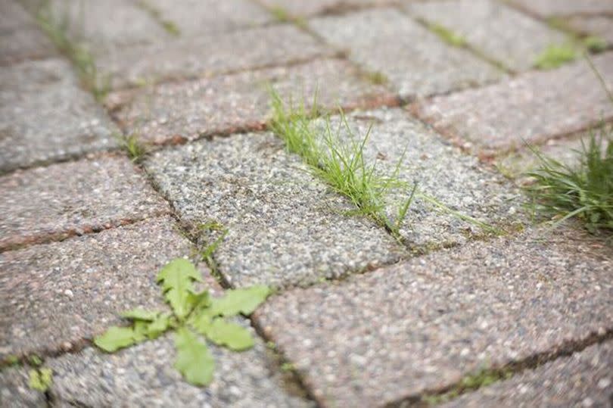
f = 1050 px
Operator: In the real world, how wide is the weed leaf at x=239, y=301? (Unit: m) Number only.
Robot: 0.016
